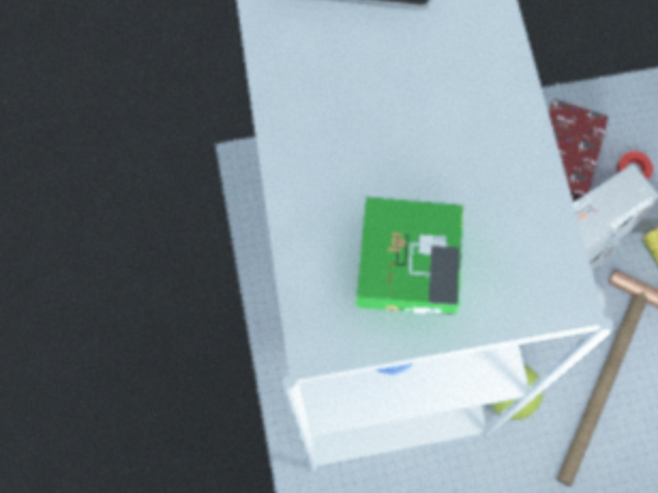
Which one is closer up, the box at (410, 256) or the hammer at (611, 365)?
Answer: The box
Which one is closer up, the spot at pixel (65, 401) or the spot at pixel (329, 453)?
Answer: The spot at pixel (329, 453)
Which one is closer up, the spot at pixel (63, 335) or the spot at pixel (389, 436)?
Answer: The spot at pixel (389, 436)
The spot at pixel (253, 288) is how far from the camera?
Answer: 1.38 m
camera to the spot at pixel (605, 380) distance pls
Answer: 1.29 m
What's the z-distance of the spot at pixel (479, 416) from the camera?
Answer: 1.29 m
